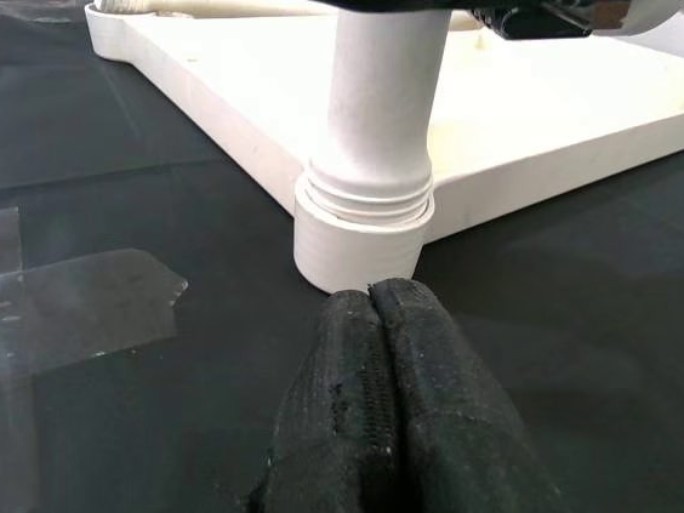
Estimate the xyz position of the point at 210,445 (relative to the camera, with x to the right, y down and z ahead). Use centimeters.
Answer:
(-3.7, 5.4, 14.1)

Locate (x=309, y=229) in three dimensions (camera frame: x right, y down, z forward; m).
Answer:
(-0.011, -0.009, 0.172)

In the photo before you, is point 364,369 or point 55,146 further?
point 55,146

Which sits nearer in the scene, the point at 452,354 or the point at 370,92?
the point at 452,354

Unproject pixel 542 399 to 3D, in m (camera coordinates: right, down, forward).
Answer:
(0.067, 0.048, 0.167)

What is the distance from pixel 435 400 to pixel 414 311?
0.70 inches

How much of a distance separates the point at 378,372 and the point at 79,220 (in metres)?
0.19

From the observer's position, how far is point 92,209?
0.724ft

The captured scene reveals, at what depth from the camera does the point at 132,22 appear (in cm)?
34.6

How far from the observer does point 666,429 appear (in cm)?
16.4

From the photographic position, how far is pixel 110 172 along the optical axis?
0.25 m

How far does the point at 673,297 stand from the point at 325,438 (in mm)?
221

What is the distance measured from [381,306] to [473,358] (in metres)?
0.02

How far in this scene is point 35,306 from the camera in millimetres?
172

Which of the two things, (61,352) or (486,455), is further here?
(61,352)

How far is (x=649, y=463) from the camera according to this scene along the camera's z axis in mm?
154

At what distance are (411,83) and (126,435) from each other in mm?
130

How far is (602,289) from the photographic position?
0.716 feet

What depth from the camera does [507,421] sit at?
0.06 m

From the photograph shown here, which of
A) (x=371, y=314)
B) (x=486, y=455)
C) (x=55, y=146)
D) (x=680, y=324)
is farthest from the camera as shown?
(x=55, y=146)

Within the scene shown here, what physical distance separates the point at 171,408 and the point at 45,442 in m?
0.03

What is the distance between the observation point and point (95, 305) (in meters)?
0.18

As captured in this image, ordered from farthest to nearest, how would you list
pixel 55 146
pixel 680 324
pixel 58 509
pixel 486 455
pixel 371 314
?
1. pixel 55 146
2. pixel 680 324
3. pixel 58 509
4. pixel 371 314
5. pixel 486 455
